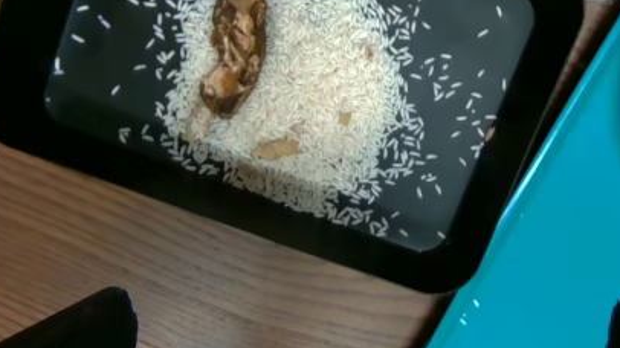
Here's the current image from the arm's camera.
Question: How far left/right must the TCP travel to sit in line with the black tray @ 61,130?
Answer: My estimate is 6.9 inches left.

Question: Which way should you move, and how far in each direction, so you point directly at the small brown food scrap @ 238,34?
Answer: Correction is 2.7 inches left and 0.3 inches up.

Question: How far ahead, along the approach direction, is the black tray from the gripper fingers?
Answer: The black tray is 7.1 inches ahead.

Question: How far is the small brown food scrap @ 238,34 in front of your fingers, counting only the direction they point?
Answer: 7.2 inches.

